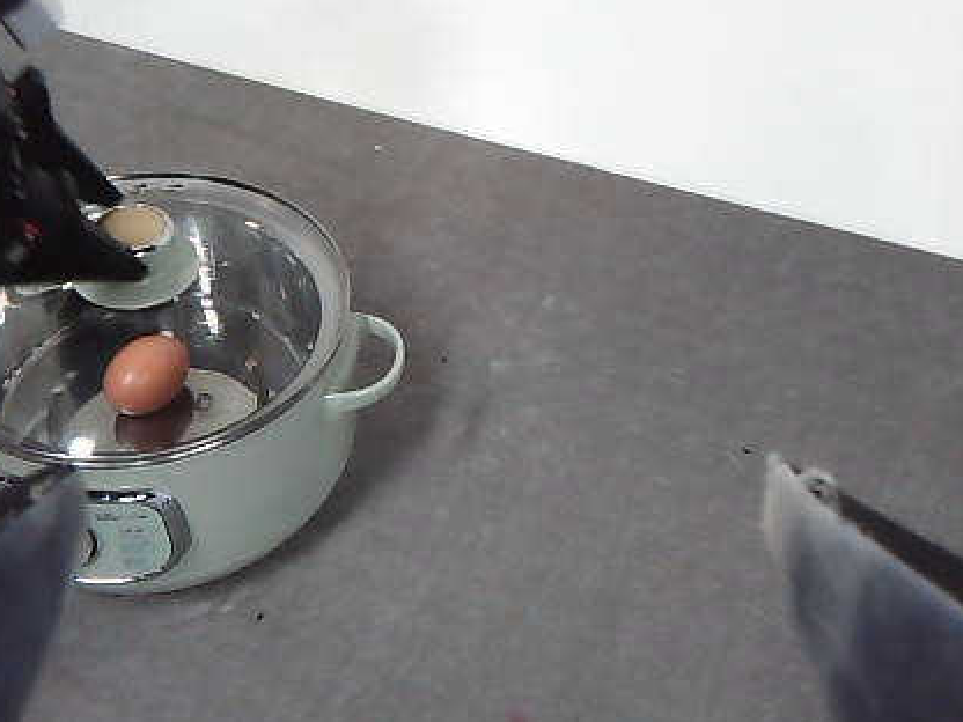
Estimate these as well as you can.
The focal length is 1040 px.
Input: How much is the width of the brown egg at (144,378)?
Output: Probably around 5.4 cm.
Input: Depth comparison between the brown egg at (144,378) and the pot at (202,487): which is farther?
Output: The brown egg, it's more distant.
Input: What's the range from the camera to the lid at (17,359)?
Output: I'd estimate 64.4 cm.
